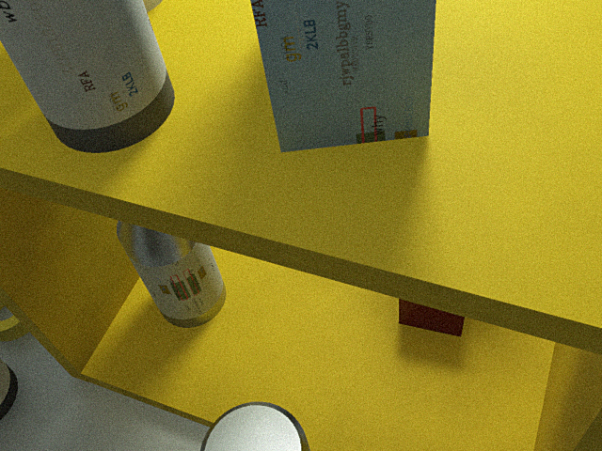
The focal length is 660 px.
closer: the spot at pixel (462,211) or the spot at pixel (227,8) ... spot at pixel (462,211)
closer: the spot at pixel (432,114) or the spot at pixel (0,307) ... spot at pixel (432,114)
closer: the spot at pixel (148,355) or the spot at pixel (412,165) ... spot at pixel (412,165)
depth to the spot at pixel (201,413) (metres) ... 0.520
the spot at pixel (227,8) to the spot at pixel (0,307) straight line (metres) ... 0.411
